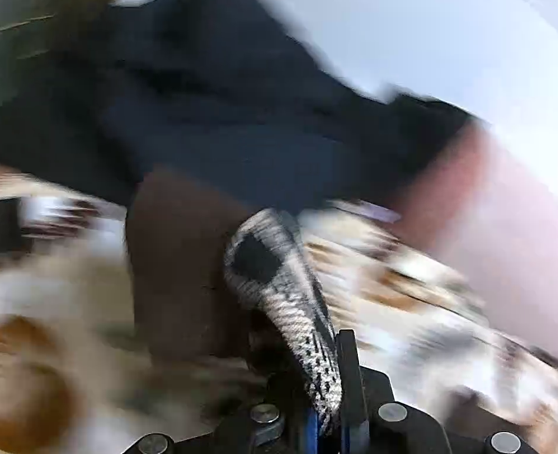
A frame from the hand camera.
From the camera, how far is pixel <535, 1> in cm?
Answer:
Maybe 50.2cm.
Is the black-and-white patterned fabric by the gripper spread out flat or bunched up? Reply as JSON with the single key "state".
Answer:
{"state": "bunched up"}
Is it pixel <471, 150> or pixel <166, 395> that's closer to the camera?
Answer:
It looks like pixel <166, 395> is nearer.
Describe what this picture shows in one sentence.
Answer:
A blurry close-up from a gripper's camera shows black jaws at a piece of black-and-white patterned fabric, with dark navy and brown cloth lying over a multicoloured patterned surface behind it.
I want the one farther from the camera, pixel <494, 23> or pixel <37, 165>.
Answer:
Probably pixel <494, 23>.
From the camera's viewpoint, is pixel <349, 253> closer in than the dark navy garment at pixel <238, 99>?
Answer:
No
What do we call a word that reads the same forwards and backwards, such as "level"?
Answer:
A palindrome
